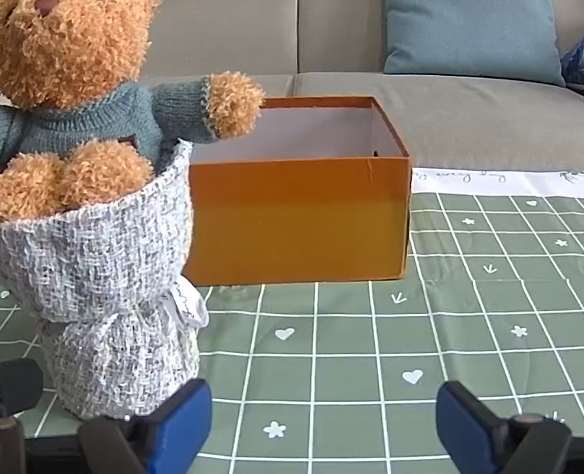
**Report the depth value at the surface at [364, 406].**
13.3 inches.

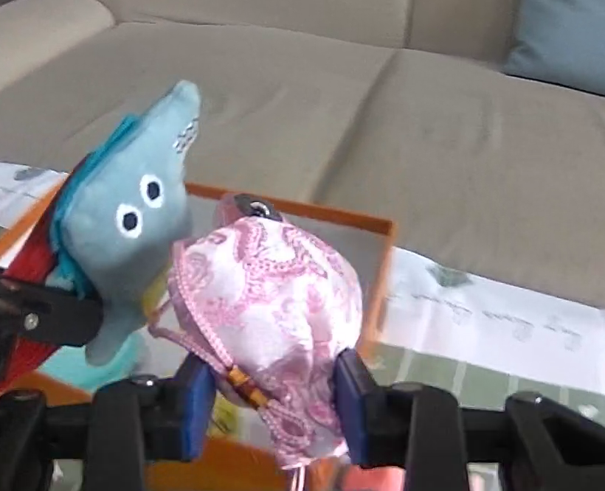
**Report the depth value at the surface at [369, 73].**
35.5 inches.

